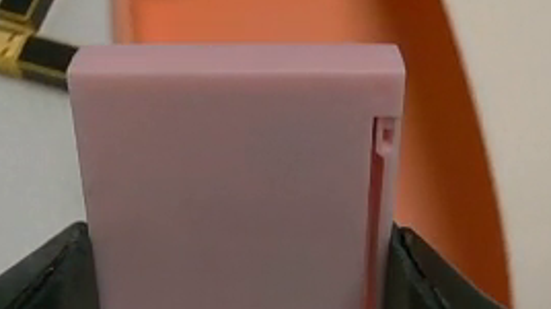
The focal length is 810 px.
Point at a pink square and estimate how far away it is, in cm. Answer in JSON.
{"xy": [239, 163], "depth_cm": 13.4}
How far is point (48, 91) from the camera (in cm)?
49.7
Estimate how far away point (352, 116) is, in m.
0.130
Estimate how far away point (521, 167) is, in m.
0.211
